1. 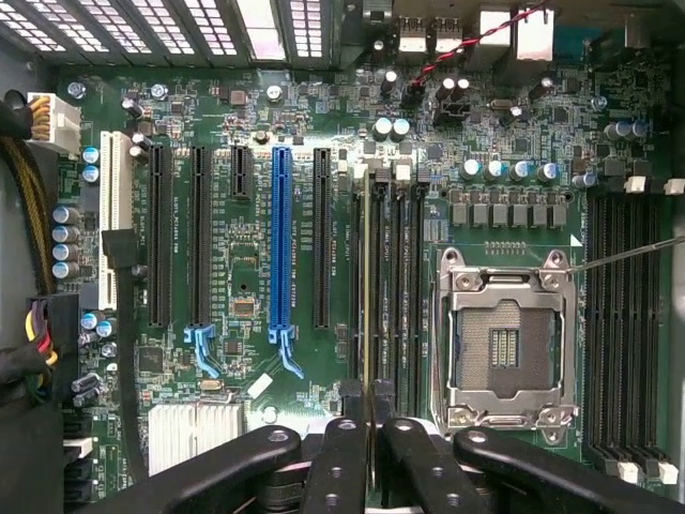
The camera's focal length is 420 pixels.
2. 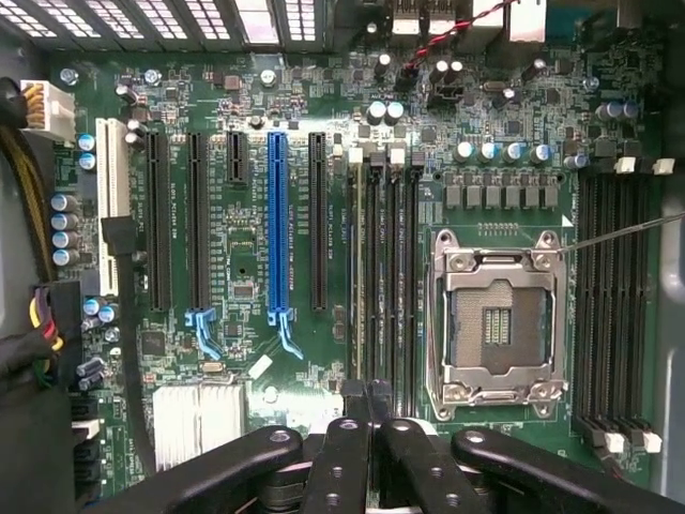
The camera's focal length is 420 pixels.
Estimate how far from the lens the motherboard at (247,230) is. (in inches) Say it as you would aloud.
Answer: nine inches
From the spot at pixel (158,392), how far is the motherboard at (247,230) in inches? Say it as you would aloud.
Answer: four inches
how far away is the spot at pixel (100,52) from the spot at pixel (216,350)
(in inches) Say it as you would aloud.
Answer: six inches
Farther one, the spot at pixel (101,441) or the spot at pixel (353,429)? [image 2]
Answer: the spot at pixel (101,441)
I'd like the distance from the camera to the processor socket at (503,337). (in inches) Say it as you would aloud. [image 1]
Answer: nine inches
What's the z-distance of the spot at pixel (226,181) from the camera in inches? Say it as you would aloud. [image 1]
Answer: eight inches
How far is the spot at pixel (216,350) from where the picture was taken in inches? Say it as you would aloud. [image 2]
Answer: nine inches
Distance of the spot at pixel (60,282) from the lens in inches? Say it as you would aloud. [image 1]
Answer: eight inches
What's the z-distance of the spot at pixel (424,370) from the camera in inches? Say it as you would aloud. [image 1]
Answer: nine inches
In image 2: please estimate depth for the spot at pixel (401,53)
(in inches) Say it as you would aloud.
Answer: nine inches
